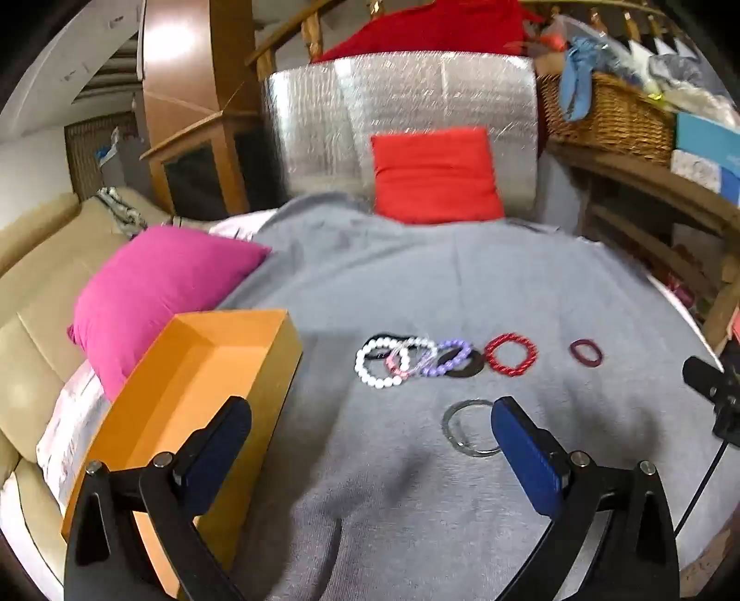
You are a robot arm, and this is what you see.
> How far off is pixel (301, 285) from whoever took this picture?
~49.8 cm
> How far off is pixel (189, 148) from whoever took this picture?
~72.6 cm
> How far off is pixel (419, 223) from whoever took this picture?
~77.2 cm
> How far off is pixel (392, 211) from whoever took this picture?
~79.9 cm
